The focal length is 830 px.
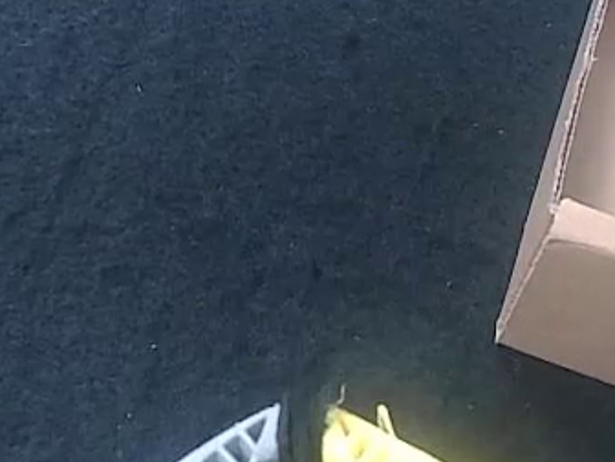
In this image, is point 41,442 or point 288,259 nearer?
point 41,442

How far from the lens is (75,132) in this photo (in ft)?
0.781

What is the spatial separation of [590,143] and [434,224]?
0.058m

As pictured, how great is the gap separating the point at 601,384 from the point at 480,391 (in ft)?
0.101

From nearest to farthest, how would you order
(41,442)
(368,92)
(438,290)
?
(41,442) → (438,290) → (368,92)

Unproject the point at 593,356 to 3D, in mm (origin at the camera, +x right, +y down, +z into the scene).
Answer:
(67, 29, 189)

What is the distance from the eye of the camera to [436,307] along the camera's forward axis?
0.693 feet

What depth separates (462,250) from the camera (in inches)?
8.72

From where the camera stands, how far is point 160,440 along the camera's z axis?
7.38 inches

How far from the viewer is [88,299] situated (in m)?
0.208

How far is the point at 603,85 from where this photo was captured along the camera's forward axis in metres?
0.260

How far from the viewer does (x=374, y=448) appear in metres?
0.121

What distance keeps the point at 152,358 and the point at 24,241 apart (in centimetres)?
4.7

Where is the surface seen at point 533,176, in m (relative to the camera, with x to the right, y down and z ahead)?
(0.065, -0.016, 0.238)

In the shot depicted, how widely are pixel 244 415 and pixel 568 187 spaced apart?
114 millimetres

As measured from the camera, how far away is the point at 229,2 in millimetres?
272

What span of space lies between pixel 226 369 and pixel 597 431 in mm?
91

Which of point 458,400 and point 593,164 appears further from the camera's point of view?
point 593,164

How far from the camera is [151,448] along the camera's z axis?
186mm

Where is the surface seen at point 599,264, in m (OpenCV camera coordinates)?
(0.059, 0.007, 0.164)

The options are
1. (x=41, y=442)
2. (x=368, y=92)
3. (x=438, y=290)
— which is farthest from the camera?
(x=368, y=92)

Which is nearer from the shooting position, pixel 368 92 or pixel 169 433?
pixel 169 433

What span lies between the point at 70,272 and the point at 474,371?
0.103 metres
